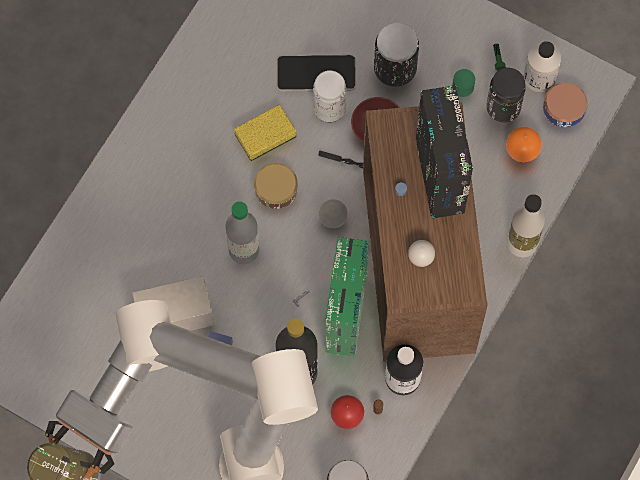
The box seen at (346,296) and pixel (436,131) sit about 0.4 m from each other.
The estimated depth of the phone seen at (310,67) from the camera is 4.2 m.
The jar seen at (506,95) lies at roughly 4.1 m from the camera.
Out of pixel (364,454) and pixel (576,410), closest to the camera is pixel (364,454).
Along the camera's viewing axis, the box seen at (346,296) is 3.8 m out.
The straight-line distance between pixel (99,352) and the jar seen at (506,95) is 0.9 m.
